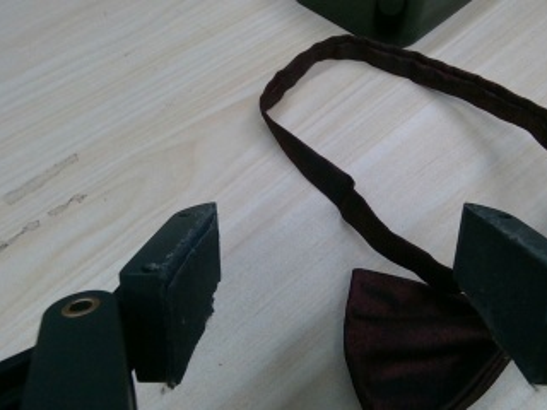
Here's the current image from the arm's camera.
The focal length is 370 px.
the spot at (371, 26) camera depth - 20.0 centimeters
the spot at (257, 291) depth estimate - 15.0 centimeters
camera depth of the spot at (317, 72) - 20.5 centimeters
far object the spot at (515, 28) vs the spot at (36, 323) - the spot at (515, 28)
the spot at (299, 87)/the spot at (84, 284) farther from lens - the spot at (299, 87)
distance from the spot at (317, 72) to the spot at (515, 28) - 11.9 centimeters
